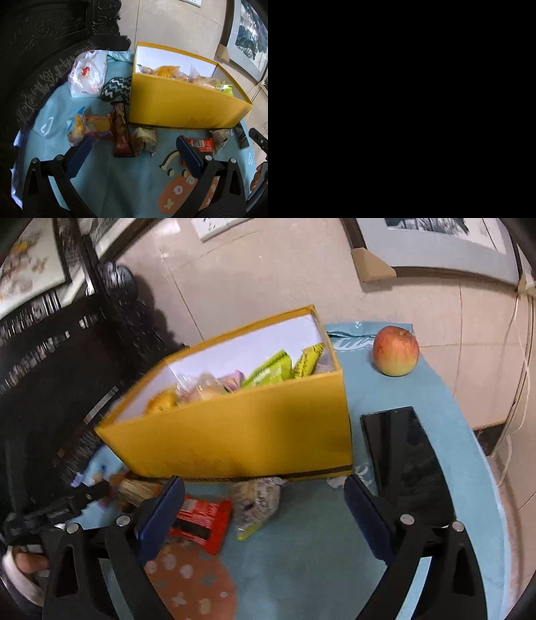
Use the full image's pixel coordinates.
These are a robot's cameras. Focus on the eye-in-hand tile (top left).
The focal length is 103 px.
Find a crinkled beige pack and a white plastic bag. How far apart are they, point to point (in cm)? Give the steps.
Crinkled beige pack: at (143, 140), depth ≈ 14.5 cm
White plastic bag: at (88, 75), depth ≈ 24.6 cm
Gap across the image ≈ 18.8 cm
Depth gap = 24.6 - 14.5 = 10.1 cm
Straight-line distance = sqrt(gap across the image^2 + depth gap^2) = sqrt(18.8^2 + 10.1^2) = 21.3 cm
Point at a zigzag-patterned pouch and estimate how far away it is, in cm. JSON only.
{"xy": [117, 89], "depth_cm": 27.8}
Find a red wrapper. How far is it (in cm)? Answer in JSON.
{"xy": [201, 144], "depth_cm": 16.6}
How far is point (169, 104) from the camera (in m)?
0.154
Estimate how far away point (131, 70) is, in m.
0.367
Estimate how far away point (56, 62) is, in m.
0.212
